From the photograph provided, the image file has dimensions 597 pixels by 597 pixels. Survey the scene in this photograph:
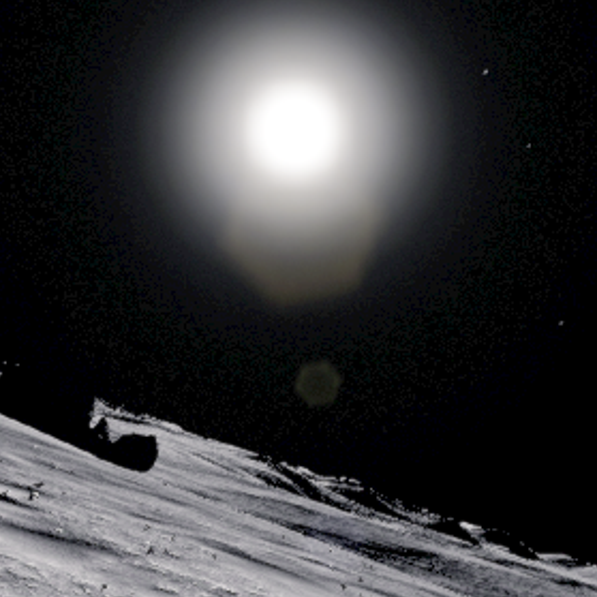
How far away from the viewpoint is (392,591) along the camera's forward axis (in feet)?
24.5

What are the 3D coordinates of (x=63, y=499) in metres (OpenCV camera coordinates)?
(-2.24, 1.97, 6.35)

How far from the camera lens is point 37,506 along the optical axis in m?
5.44

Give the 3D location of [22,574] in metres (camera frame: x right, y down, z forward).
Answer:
(-1.34, 1.36, 3.16)

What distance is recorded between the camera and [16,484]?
20.9ft

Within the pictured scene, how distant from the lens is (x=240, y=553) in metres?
6.55

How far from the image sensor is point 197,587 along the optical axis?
4209 millimetres

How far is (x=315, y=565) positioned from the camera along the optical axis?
7553 millimetres

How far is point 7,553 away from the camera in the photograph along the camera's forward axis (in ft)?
11.5

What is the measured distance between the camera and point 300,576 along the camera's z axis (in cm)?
624

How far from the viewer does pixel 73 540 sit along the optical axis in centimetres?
446
